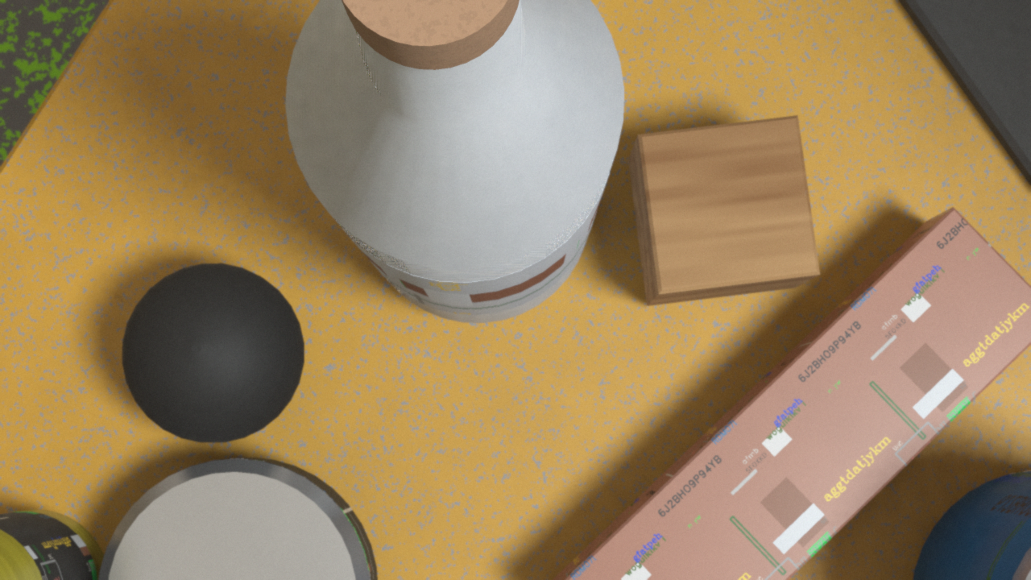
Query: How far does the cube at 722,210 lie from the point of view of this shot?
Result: About 51.1cm.
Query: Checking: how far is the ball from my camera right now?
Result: About 50.1cm.
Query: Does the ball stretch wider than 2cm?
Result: Yes.
